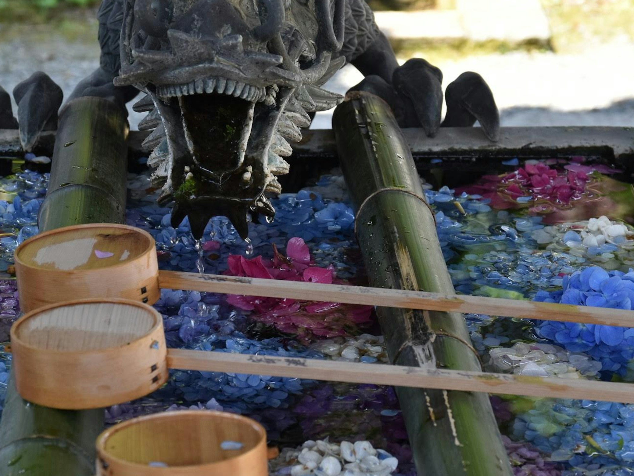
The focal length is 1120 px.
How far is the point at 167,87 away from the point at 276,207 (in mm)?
911

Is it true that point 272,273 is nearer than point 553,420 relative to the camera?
No

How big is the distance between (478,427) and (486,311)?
30 centimetres

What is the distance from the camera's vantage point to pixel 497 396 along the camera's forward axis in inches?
91.0

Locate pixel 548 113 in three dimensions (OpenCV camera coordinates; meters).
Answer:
(1.16, -0.62, 5.66)

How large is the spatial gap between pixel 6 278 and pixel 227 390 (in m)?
0.72

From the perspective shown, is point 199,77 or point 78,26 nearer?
point 199,77

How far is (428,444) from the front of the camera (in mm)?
1938

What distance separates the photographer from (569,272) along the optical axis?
9.06 feet

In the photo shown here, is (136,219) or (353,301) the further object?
(136,219)

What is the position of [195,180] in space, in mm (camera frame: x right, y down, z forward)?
(-261, -124, 2395)

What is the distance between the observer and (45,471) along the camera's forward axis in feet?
5.89

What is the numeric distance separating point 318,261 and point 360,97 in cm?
54

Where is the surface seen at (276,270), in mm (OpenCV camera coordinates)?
(-98, 78, 2699)

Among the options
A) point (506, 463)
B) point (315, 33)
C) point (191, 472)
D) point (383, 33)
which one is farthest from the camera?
point (383, 33)

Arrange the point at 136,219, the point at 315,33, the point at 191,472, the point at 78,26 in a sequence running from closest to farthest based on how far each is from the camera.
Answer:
the point at 191,472 < the point at 315,33 < the point at 136,219 < the point at 78,26

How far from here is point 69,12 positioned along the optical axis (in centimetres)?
726

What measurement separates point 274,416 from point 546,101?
4024 millimetres

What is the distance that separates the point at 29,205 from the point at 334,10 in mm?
971

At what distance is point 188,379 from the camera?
7.55 ft

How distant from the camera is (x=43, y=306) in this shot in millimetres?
1996

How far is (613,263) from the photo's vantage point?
9.22ft

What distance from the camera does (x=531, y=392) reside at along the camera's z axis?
192 centimetres
